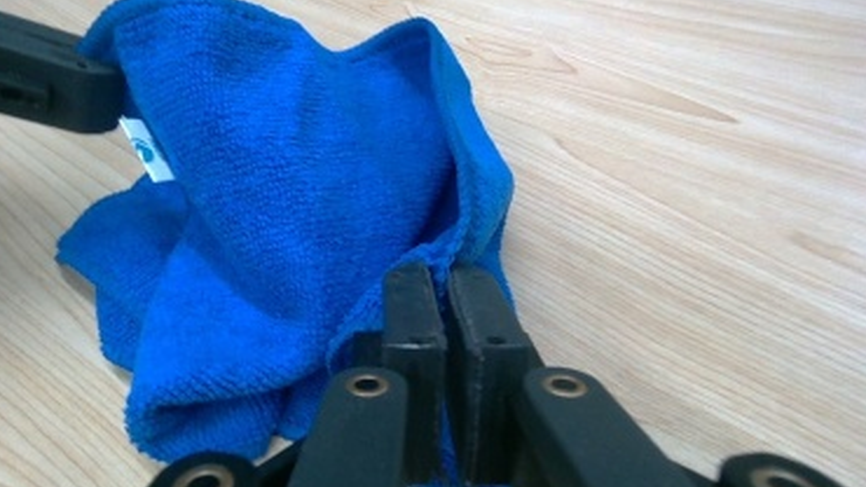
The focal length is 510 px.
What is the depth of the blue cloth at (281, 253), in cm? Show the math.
Real span ≈ 12.6 cm
Endpoints: (258, 452), (307, 33)
Apparent span = √((307 - 258)² + (452 - 33)²) = 422 px
Depth = focal length × real span / apparent span = 510 × 12.6 / 422 = 15.2 cm
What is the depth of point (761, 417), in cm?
13.9
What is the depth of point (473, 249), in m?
0.108
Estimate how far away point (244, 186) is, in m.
0.145
